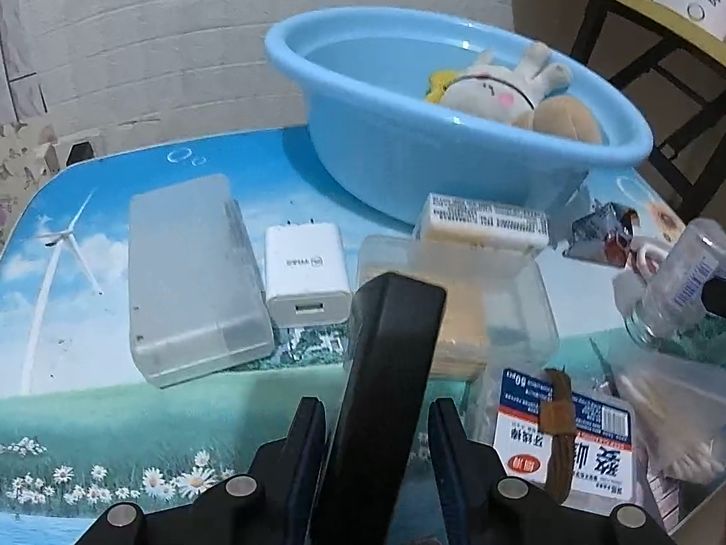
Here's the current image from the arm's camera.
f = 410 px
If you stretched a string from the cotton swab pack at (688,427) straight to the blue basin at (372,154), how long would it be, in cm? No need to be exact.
21 cm or so.
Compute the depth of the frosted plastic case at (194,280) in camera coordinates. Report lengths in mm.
164 mm or so.
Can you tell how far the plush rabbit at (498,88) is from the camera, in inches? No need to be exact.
It's roughly 10 in from the lens.
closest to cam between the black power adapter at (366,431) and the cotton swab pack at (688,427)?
Going with the black power adapter.
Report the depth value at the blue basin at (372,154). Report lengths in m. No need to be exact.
That's 0.20 m.
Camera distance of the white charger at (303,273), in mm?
Approximately 178 mm.
